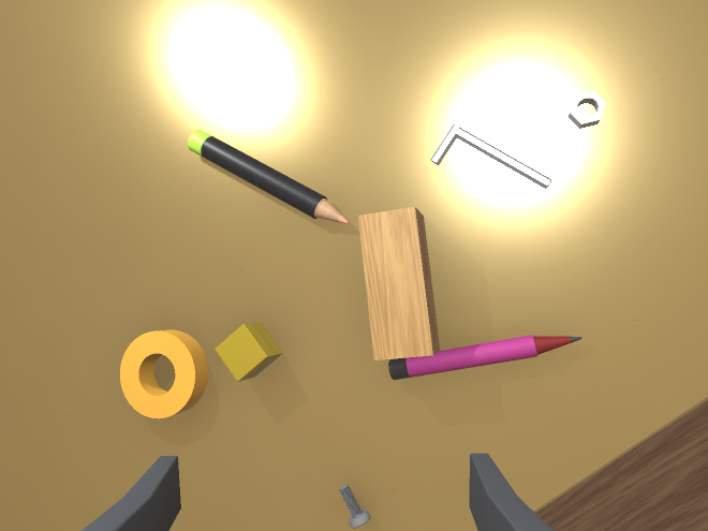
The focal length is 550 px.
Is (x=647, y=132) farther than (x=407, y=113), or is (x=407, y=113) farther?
(x=407, y=113)

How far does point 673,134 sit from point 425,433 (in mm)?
252

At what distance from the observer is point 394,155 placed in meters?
0.400

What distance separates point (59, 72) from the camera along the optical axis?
484 mm

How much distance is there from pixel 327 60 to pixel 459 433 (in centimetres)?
28.7

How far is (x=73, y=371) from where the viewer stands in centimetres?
46.0

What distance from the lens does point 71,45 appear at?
48.3 centimetres

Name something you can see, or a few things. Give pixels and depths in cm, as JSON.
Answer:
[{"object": "bolt", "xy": [354, 509], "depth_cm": 38.0}, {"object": "block", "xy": [398, 284], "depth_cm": 35.3}, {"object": "nut", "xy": [589, 100], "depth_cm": 36.2}, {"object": "marker", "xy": [476, 355], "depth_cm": 36.2}, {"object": "hex key", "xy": [488, 151], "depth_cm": 37.6}, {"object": "cube", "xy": [248, 351], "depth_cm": 38.8}]

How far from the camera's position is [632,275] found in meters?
0.354

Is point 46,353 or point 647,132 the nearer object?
point 647,132

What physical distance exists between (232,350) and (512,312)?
0.195 m

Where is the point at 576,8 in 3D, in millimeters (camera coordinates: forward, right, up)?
(374, 149, 172)

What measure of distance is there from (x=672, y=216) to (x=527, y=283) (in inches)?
3.81

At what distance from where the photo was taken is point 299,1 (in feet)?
1.403

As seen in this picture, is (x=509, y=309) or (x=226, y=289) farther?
(x=226, y=289)

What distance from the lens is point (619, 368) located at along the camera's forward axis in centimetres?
35.2

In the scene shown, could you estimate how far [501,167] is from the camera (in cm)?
38.0

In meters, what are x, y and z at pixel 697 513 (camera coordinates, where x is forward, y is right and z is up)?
(1.074, 0.666, -0.480)
